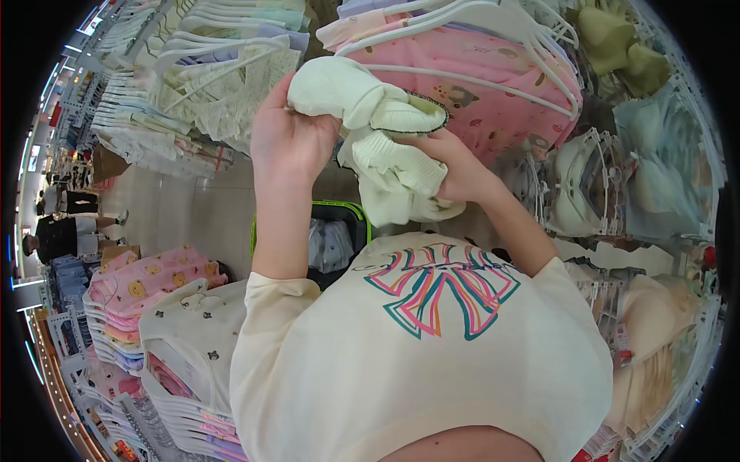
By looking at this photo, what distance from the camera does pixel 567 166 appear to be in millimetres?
482

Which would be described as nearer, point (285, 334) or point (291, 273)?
point (285, 334)

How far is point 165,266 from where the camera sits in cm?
69.6

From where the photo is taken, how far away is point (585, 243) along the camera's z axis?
0.777 m

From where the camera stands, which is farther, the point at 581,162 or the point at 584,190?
the point at 584,190

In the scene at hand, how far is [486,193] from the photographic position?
24.4 centimetres

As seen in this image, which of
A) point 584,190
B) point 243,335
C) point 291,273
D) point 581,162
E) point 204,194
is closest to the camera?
point 243,335

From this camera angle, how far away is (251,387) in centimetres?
15.2

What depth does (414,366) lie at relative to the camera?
0.161 metres

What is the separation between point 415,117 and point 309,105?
0.264 ft

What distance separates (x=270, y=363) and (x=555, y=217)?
2.541 feet

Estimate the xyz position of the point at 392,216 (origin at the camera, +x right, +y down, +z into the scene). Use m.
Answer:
(0.022, -0.027, 0.270)

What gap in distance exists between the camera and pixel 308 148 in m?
0.172

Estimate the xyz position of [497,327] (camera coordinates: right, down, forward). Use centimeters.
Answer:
(11.3, 7.9, 18.2)

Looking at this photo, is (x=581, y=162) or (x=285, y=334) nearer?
(x=285, y=334)

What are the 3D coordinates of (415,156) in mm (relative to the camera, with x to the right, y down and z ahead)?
(34, -67, 179)

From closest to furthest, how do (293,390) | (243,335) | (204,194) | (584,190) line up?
(293,390)
(243,335)
(584,190)
(204,194)

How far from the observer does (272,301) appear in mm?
250

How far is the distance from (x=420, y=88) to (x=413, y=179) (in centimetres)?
23.8

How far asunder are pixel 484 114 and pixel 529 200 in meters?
0.652

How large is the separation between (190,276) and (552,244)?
1159 mm

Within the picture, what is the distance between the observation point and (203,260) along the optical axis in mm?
906

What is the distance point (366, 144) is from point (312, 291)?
219mm
